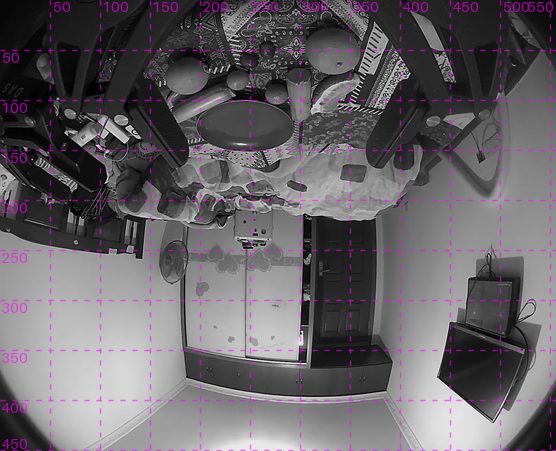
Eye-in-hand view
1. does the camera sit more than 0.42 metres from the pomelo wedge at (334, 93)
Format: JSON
{"result": false}
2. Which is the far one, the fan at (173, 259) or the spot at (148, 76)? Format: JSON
{"result": "fan at (173, 259)"}
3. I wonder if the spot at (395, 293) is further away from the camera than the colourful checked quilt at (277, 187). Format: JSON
{"result": true}
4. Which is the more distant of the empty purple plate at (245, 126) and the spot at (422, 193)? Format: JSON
{"result": "spot at (422, 193)"}
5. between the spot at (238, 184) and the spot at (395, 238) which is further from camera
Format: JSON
{"result": "spot at (395, 238)"}
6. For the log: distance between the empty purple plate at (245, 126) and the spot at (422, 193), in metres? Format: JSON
{"result_m": 1.84}
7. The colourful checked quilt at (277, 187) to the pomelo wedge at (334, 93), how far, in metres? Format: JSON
{"result_m": 0.54}
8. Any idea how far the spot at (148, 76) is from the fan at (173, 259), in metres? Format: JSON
{"result_m": 1.88}
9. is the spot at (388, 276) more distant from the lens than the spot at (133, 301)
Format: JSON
{"result": true}
